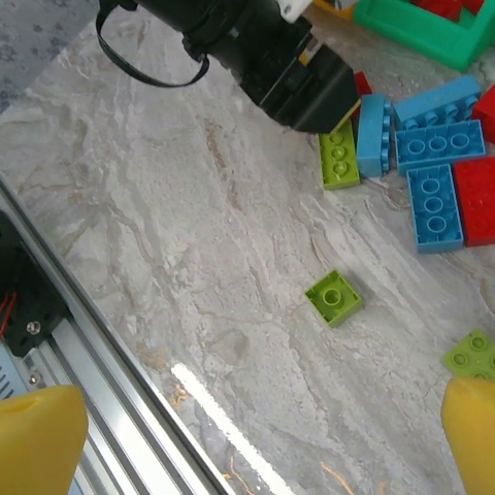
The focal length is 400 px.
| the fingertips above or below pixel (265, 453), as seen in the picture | Above |
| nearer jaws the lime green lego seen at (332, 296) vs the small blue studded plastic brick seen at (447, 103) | The lime green lego |
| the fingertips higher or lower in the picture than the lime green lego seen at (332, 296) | Lower |
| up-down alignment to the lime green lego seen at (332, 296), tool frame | 3.7 inches down |
